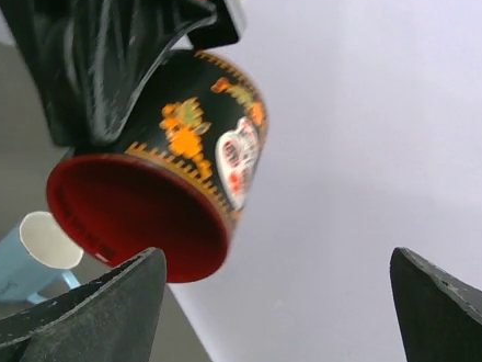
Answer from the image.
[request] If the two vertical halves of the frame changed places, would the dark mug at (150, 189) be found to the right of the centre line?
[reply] yes
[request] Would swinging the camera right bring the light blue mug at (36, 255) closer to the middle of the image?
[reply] no
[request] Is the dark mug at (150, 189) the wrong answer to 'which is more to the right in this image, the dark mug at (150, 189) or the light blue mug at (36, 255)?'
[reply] no
